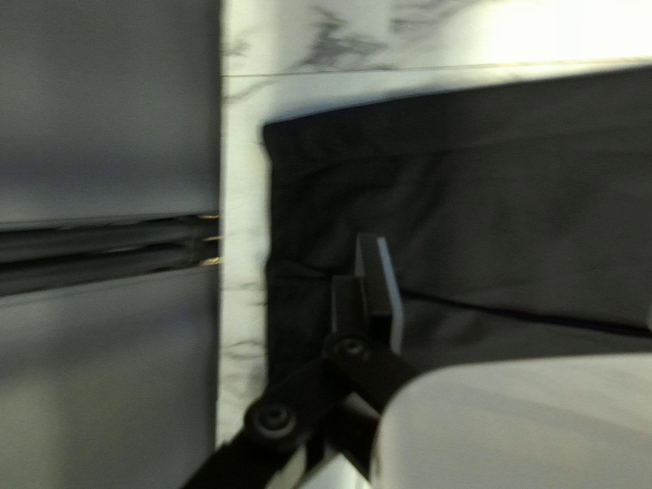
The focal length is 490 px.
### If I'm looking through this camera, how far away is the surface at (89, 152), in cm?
35.9 cm

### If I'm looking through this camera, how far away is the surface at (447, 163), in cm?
34.9 cm

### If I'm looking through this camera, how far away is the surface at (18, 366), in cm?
33.6 cm

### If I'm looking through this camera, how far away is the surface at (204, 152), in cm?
45.8 cm

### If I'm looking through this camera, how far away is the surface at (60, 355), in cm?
36.3 cm

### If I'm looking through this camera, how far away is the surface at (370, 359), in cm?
9.8 cm

